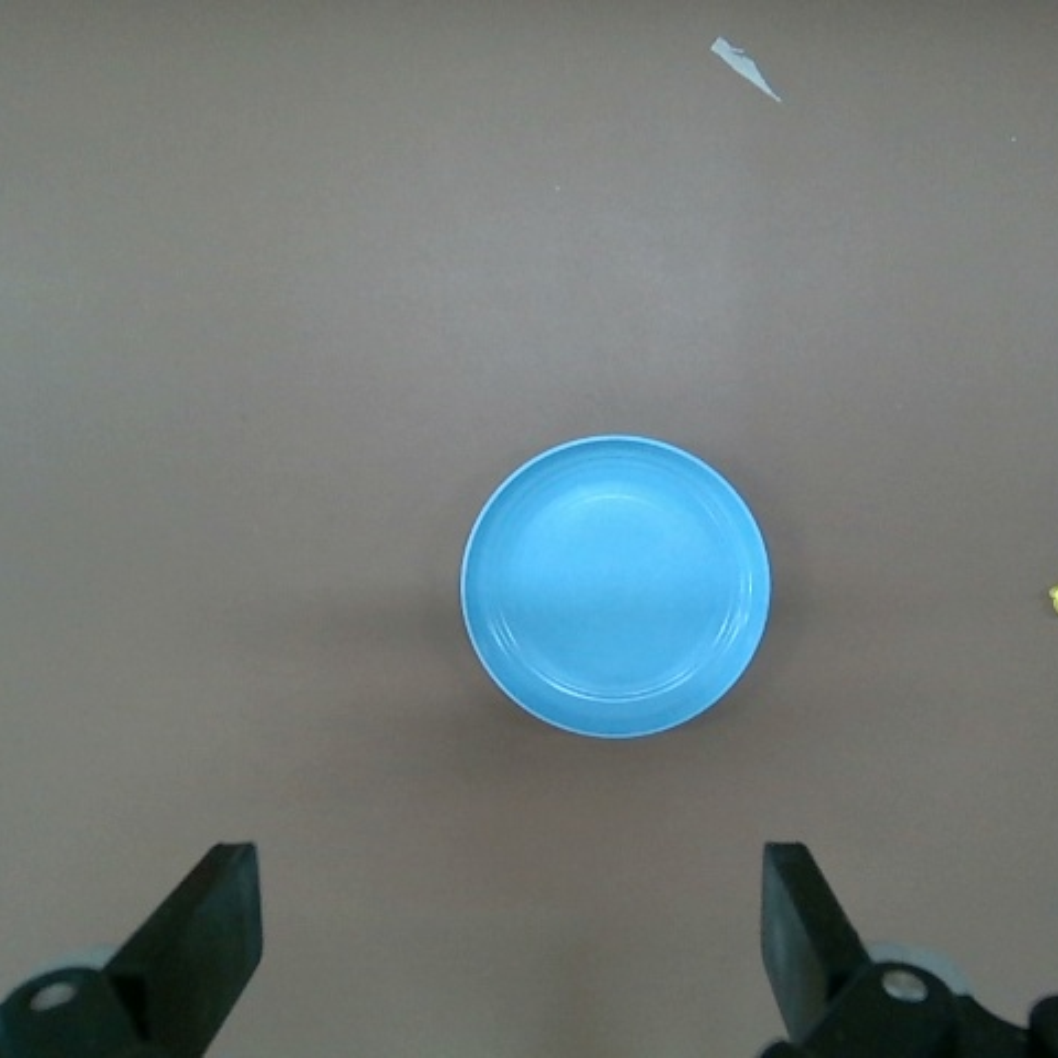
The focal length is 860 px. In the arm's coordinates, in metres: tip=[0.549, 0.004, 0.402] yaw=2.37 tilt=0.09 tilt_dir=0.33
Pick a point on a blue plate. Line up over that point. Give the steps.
Blue plate: pixel (616, 585)
Where the gripper would land: (574, 532)
Offset right in the image ≈ 0.026 m
Offset up in the image ≈ -0.036 m
Image right, in the arm's axes = (cos(yaw), sin(yaw)) = (cos(2.37), sin(2.37)) = (-0.717, 0.697)
Image up, in the arm's axes = (-sin(yaw), cos(yaw)) = (-0.697, -0.717)
Move = offset right × image right + offset up × image up = 0.026 × (-0.717, 0.697) + (-0.036) × (-0.697, -0.717) = (0.006, 0.044) m
New position = tip + move = (0.549, 0.004) + (0.006, 0.044) = (0.555, 0.048) m
Length of the move = √(0.006² + 0.044²) = 0.044 m
Lined up to begin with (within 0.02 m)? 0.044 ≥ 0.02, so no
